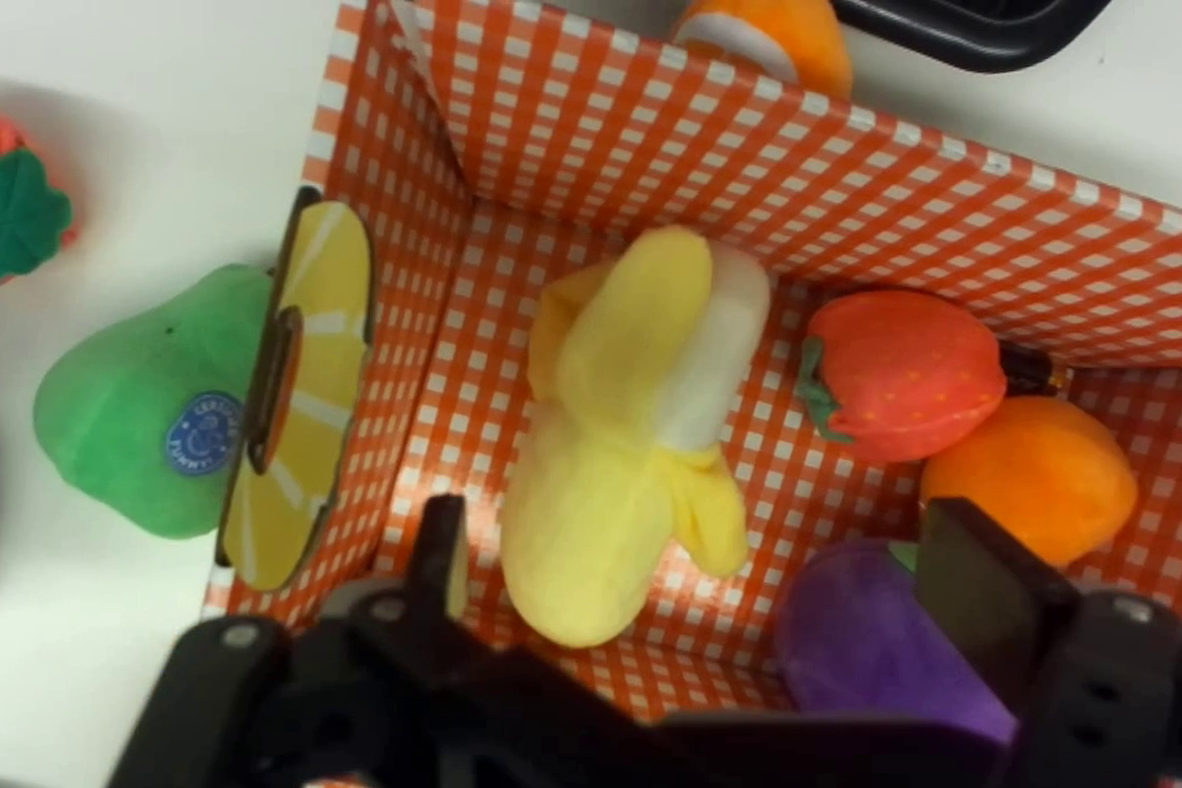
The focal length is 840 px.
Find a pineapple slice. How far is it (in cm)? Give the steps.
Pixel: (309, 392)
Opposite edges: (256, 591), (348, 206)
Span in pixels = √((348 − 256)² + (591 − 206)²) = 396 px
Actual span ≈ 7.8 cm
Depth = focal length × actual span / span in pixels = 840 × 7.8 / 396 = 16.5 cm
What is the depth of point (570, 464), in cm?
22.2
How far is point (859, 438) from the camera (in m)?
0.245
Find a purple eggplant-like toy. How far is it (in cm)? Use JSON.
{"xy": [869, 645], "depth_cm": 23.4}
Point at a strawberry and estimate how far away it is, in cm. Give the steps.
Pixel: (902, 375)
Opposite edges: (902, 289), (902, 461)
Span in pixels = 461 − 289 = 172 px
Actual span ≈ 5.0 cm
Depth = focal length × actual span / span in pixels = 840 × 5.0 / 172 = 24.4 cm
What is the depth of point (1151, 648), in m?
0.105
